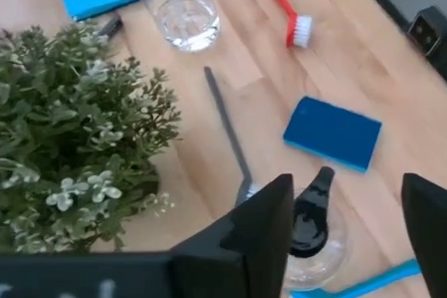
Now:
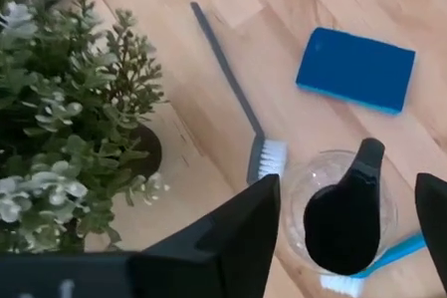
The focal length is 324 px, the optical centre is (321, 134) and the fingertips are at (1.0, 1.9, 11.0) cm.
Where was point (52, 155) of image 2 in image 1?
[96, 167]
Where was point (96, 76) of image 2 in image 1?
[135, 114]
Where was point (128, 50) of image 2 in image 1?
[158, 98]
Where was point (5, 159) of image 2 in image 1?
[58, 168]
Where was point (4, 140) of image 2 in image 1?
[60, 154]
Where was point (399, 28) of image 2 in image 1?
[370, 102]
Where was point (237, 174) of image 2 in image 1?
[222, 210]
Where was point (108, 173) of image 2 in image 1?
[128, 189]
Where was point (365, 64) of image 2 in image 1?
[341, 128]
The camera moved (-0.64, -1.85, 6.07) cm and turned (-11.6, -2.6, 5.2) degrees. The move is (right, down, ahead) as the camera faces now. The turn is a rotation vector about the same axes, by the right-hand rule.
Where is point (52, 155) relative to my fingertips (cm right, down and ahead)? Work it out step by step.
In image 1: (96, 167)
Lens distortion: small
Corrected for the turn = (96, 167) rotated by (11.6, 2.6, -5.2) degrees = (119, 120)
Parallax in x = 119 - 52 = 67 px
Pixels from centre = 119 - 321 = -202 px
Depth = (focal length · move right - pixels from centre · move ahead) / parallax = (324 · (-0.64) - (-202) · 6.07) / 67 = (-207.36 - (-1226.14)) / 67 = 1018.78 / 67 = 15.2 cm
Right of the camera ≈ -12.8 cm
Down from the camera ≈ 1.0 cm
From the fingertips = (right, down, depth) - fingertips = (-12.8, 1.0, 15.2) - (1.0, 1.9, 11.0) = (-13.8, -0.9, 4.2) cm
Between the fingers? no
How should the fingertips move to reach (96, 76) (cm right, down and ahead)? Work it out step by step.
In image 1: (135, 114)
Lens distortion: small
Corrected for the turn = (135, 114) rotated by (11.6, 2.6, -5.2) degrees = (145, 64)
Parallax in x = 145 - 96 = 49 px
Pixels from centre = 145 - 321 = -176 px
Depth = (focal length · move right - pixels from centre · move ahead) / parallax = (324 · (-0.64) - (-176) · 6.07) / 49 = (-207.36 - (-1068.32)) / 49 = 860.96 / 49 = 17.6 cm
Right of the camera ≈ -12.4 cm
Down from the camera ≈ -3.2 cm
From the fingertips = (right, down, depth) - fingertips = (-12.4, -3.2, 17.6) - (1.0, 1.9, 11.0) = (-13.4, -5.1, 6.6) cm
Between the fingers? no
